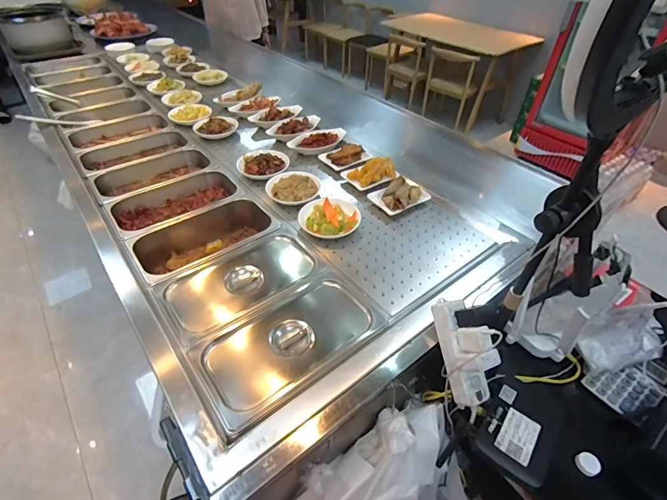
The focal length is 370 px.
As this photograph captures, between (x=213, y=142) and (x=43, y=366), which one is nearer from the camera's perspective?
(x=213, y=142)

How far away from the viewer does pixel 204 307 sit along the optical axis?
0.706 meters

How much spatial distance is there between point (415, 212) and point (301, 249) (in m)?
0.319

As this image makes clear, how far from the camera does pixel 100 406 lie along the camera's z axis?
4.776ft

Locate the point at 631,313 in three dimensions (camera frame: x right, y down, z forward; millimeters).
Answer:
(560, 120, 690)

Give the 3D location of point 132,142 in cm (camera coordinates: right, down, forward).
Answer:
(-65.8, -35.3, 120.2)

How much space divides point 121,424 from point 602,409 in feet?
5.189

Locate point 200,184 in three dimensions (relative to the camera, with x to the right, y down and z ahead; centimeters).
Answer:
(-38.8, -19.1, 107.3)

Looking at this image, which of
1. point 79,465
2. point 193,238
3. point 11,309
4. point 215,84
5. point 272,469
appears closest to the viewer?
point 272,469

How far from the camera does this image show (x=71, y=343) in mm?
1678

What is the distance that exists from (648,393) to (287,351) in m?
0.656

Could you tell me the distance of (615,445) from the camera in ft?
2.079

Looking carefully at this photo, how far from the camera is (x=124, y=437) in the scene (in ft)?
4.628

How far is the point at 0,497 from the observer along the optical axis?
4.088 ft

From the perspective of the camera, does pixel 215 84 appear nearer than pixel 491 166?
No

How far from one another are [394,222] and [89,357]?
1488mm

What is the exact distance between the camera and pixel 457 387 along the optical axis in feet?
2.026

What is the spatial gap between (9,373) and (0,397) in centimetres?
12.6

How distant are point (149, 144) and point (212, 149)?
8.54 inches

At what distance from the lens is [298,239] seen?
2.775 ft

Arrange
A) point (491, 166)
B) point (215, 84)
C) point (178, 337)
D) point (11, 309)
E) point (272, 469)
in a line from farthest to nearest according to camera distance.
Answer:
1. point (11, 309)
2. point (215, 84)
3. point (491, 166)
4. point (178, 337)
5. point (272, 469)

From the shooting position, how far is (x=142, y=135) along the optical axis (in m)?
1.227

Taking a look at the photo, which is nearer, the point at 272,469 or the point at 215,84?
the point at 272,469
